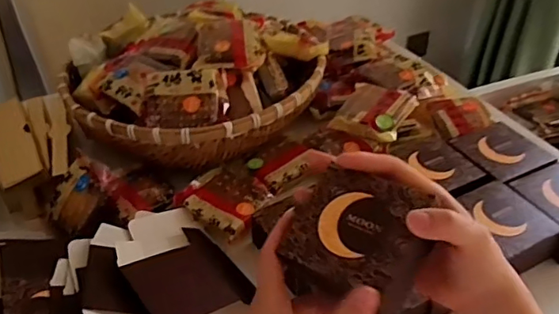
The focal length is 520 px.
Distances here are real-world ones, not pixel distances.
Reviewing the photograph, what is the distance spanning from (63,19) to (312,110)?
608 millimetres

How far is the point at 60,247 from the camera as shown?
0.50 metres

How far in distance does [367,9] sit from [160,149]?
1237 millimetres

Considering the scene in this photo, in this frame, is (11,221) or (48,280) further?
(11,221)

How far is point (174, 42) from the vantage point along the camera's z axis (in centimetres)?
65.3

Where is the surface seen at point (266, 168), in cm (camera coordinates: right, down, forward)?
(-1.7, 1.4, 63.4)

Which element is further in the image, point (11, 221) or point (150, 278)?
point (11, 221)

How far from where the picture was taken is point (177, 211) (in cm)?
58.8

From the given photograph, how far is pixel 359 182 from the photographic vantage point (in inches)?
15.48

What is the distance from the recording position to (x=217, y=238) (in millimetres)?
575

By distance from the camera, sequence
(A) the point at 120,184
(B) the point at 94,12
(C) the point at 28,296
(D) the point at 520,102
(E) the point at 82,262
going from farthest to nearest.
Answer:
1. (B) the point at 94,12
2. (D) the point at 520,102
3. (A) the point at 120,184
4. (E) the point at 82,262
5. (C) the point at 28,296

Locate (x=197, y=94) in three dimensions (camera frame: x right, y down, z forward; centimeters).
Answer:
(-9.5, -7.2, 58.8)

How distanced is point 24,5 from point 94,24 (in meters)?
0.14

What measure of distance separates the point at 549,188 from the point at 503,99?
1.261 ft

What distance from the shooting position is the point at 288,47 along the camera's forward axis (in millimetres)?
689

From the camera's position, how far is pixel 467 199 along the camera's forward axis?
56.7cm

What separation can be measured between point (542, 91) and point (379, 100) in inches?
17.23

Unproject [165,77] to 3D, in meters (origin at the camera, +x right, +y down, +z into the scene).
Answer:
(-0.133, -0.093, 0.591)

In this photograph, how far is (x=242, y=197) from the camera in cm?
59.6

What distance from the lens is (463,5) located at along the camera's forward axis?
1688 mm

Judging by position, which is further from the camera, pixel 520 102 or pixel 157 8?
pixel 157 8

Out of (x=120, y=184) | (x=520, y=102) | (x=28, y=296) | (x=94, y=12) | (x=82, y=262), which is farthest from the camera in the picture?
(x=94, y=12)

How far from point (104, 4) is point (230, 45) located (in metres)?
0.56
